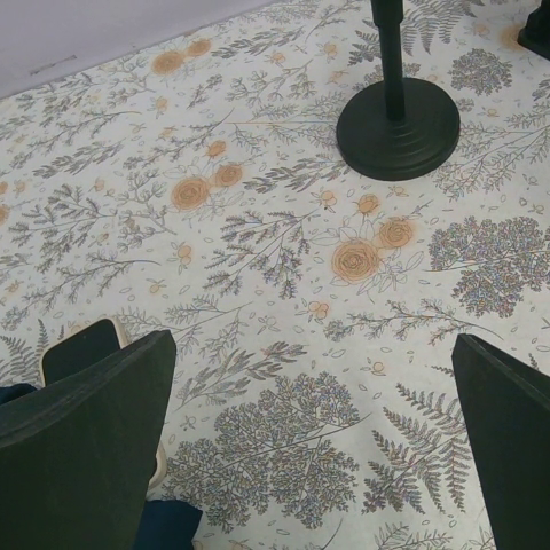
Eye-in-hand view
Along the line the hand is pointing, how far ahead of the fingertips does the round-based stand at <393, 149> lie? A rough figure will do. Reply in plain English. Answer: Looks like 28 cm.
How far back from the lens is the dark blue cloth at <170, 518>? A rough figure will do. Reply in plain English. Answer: Around 31 cm.
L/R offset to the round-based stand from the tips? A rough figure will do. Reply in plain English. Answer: Roughly 6 cm right.
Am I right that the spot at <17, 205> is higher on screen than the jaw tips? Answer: Yes.
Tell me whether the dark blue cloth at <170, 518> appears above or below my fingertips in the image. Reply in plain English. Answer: In the image, the dark blue cloth at <170, 518> is below the fingertips.
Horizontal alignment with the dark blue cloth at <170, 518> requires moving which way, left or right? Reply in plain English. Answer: Hmm, left.
